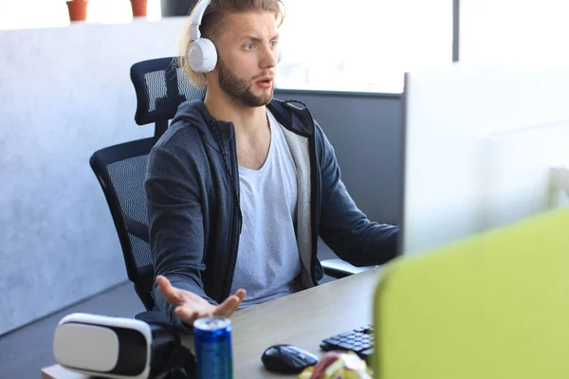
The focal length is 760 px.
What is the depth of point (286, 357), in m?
1.14
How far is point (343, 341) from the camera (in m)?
1.22
